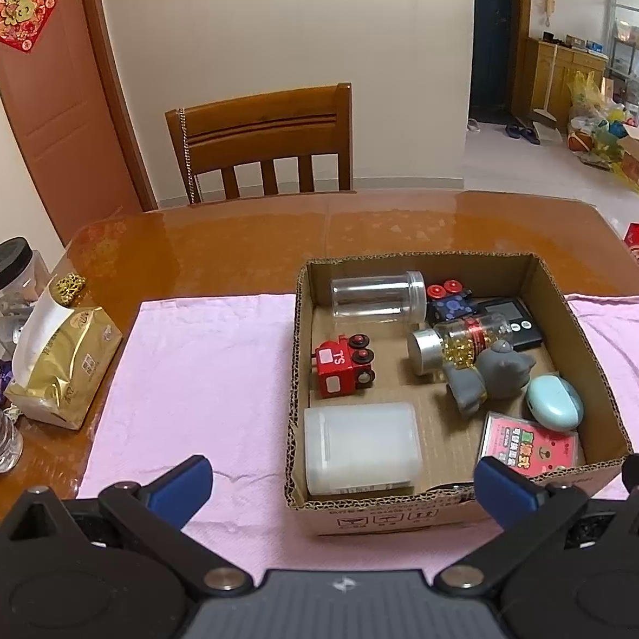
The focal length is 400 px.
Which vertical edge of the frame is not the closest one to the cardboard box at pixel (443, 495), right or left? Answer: left
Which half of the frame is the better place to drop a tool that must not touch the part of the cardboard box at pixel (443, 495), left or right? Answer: left
